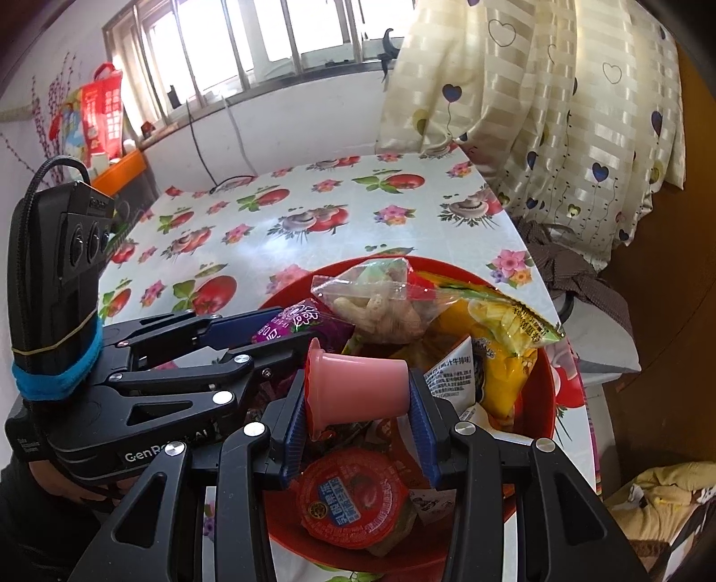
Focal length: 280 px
Operator: distance from camera to the pink jelly cup @ (358, 381), in centimeters? Answer in JSON.
Robot: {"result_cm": 9.7}
Operator: The spot at (207, 304) or the spot at (536, 334): which one is nearer the camera? Answer in JSON.
Robot: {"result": "spot at (536, 334)"}
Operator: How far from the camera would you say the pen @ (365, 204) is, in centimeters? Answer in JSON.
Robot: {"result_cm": null}
